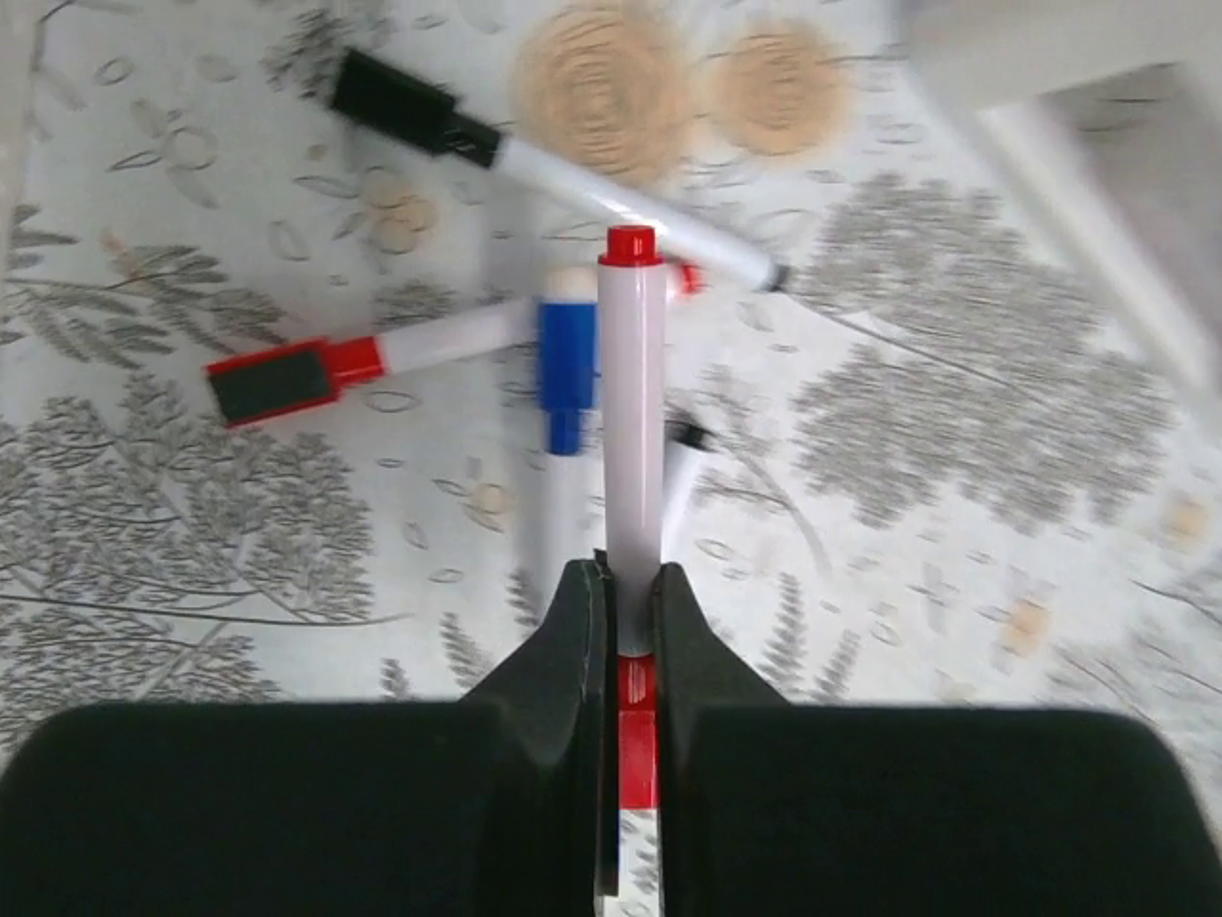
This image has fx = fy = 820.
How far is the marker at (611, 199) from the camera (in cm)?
17.3
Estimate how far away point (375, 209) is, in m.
0.17
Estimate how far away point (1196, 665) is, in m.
0.27
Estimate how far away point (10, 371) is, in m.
0.16
